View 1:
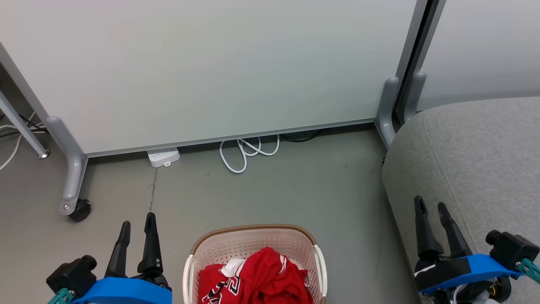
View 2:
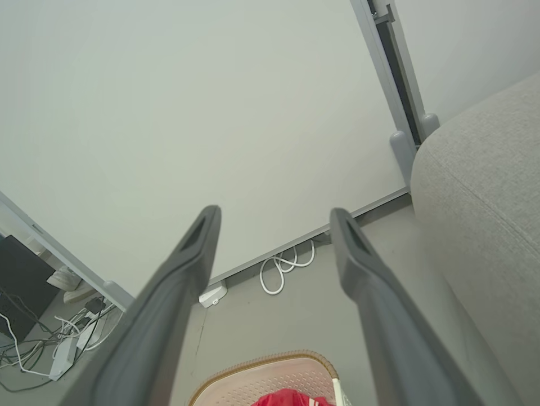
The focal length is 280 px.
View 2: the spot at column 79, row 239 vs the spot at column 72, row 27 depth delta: 0.27 metres
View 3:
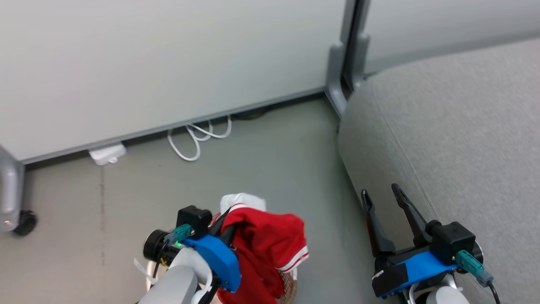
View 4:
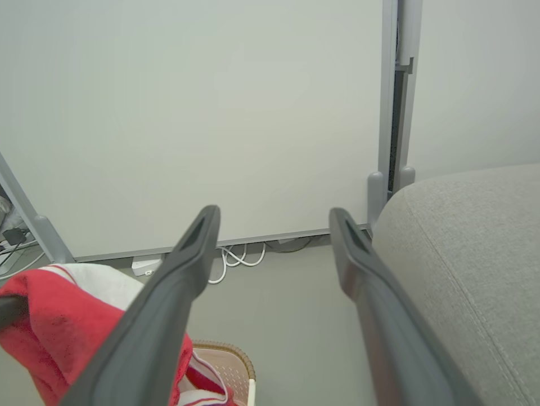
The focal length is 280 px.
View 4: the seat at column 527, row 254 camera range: 0.25 metres
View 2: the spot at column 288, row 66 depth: 0.57 metres
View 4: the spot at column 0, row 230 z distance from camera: 1.20 metres
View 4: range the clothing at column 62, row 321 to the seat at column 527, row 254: 0.39 metres
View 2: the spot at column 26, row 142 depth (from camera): 0.64 metres
